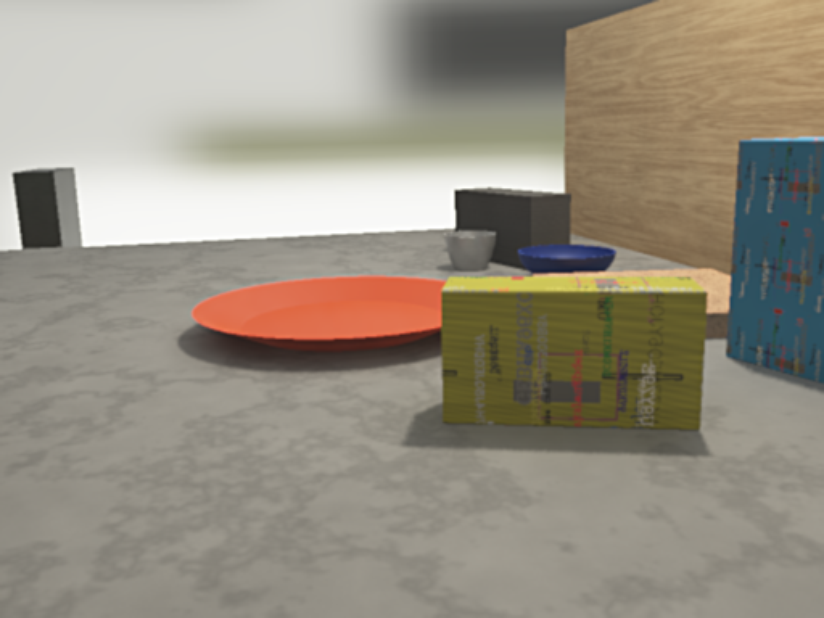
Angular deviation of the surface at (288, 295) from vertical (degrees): 65
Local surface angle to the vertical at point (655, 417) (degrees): 0
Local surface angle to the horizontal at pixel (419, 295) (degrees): 24
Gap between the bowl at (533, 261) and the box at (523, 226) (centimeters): 3.1
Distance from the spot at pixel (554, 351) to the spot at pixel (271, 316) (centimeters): 35.1
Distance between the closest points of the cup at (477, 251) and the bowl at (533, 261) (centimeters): 6.2
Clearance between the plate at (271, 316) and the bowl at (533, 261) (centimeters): 11.5
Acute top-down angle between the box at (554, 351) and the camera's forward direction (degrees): 82
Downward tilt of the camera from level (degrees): 12
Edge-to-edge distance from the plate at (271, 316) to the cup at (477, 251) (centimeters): 16.3
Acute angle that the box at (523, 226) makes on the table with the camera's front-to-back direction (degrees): 28
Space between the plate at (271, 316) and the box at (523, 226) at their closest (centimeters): 20.5
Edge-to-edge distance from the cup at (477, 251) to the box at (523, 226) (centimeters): 1.7
